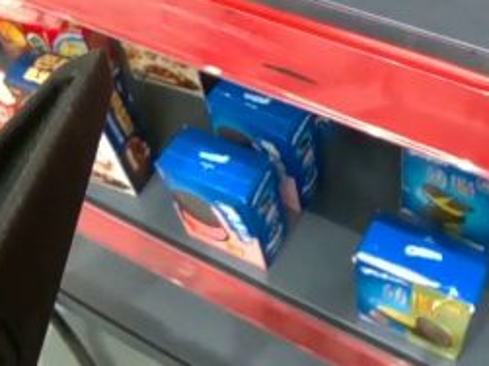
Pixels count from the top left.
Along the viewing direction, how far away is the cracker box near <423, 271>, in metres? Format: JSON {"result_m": 0.50}
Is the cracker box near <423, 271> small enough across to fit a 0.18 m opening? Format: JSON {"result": true}
